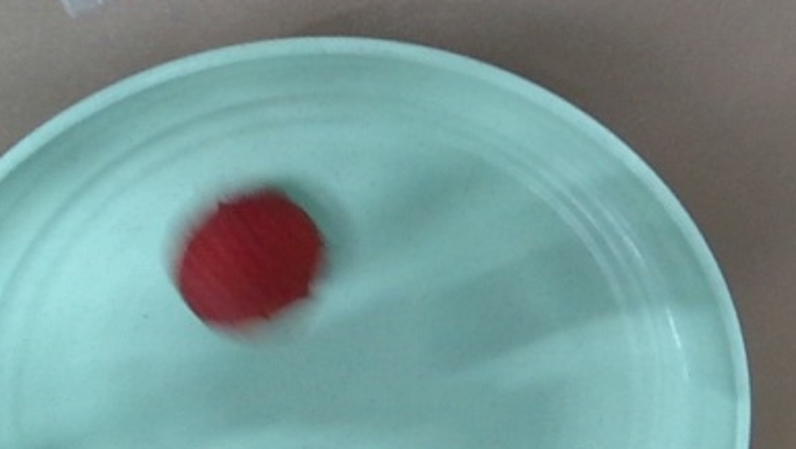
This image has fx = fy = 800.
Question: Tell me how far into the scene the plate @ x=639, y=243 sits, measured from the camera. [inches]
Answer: about 7.4 inches

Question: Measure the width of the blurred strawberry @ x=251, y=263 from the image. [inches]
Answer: about 1.3 inches

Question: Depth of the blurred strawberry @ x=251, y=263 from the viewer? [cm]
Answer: about 17.1 centimeters

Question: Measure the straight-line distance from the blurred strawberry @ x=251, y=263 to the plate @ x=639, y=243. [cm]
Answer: about 8.9 centimeters

